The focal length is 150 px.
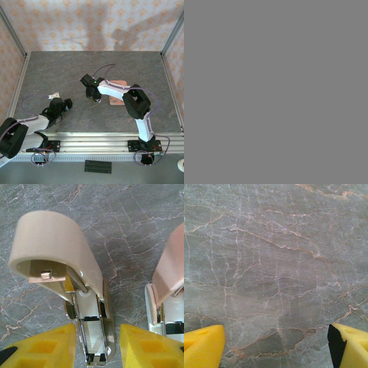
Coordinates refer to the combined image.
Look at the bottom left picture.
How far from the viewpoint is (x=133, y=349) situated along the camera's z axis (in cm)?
6.2

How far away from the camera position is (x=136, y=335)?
74 millimetres

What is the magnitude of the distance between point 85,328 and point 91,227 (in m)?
0.069

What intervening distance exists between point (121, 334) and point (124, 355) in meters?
0.011

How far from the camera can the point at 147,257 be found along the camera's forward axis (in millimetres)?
101

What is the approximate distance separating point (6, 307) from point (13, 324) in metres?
0.016

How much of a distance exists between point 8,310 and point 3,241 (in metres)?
0.058

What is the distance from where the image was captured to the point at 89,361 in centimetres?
10.4

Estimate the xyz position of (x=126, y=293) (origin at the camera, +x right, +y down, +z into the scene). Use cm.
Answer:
(2.5, 1.3, 10.8)

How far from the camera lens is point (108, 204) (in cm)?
10.0

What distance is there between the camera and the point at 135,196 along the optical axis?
0.315ft

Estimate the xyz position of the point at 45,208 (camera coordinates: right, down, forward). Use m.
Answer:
(-0.034, -0.049, 0.109)

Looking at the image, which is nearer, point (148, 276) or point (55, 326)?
point (148, 276)

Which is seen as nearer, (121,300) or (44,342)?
(44,342)

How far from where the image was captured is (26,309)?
0.126 metres

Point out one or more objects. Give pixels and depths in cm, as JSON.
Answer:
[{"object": "small pale-pink plastic stapler", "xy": [50, 234], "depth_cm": 4.3}]

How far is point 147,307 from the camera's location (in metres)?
0.099
